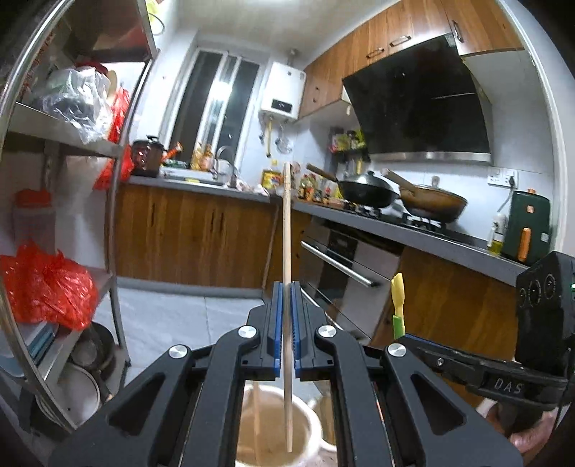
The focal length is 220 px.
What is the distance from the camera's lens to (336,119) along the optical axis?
1.592 m

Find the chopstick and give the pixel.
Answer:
(286, 251)

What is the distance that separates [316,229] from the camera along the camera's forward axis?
1045 mm

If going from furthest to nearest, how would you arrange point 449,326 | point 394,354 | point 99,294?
1. point 99,294
2. point 449,326
3. point 394,354

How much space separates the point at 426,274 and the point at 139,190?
1515mm

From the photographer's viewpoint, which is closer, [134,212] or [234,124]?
[134,212]

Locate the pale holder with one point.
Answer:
(276, 431)

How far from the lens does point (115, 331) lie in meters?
0.843

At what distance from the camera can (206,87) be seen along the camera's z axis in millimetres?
1717

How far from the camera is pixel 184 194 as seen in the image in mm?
1295

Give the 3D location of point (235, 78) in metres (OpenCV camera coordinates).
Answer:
(-0.501, -1.600, 1.793)

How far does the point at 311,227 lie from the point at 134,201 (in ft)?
3.654

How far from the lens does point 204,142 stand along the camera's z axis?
186.0cm

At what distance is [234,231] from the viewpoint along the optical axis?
1.478 meters

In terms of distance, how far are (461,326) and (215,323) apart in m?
1.258

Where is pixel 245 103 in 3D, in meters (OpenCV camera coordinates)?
(-0.393, -1.317, 1.911)

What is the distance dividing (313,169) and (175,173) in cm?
124.5

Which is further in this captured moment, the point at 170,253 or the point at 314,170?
the point at 170,253

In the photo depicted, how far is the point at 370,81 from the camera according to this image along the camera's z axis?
1018 millimetres
